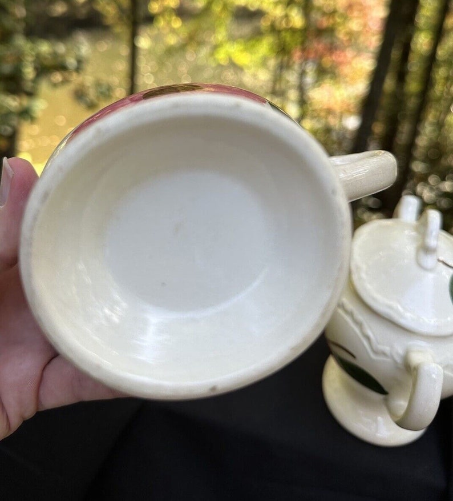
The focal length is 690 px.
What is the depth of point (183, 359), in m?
0.193
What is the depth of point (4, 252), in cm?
20.8
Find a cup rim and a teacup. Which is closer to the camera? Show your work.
Cup rim: at (142, 117), depth ≈ 16.6 cm
Teacup: at (191, 241), depth ≈ 19.4 cm
Compare the depths: 16.6 < 19.4
Closer: cup rim
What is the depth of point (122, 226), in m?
0.192
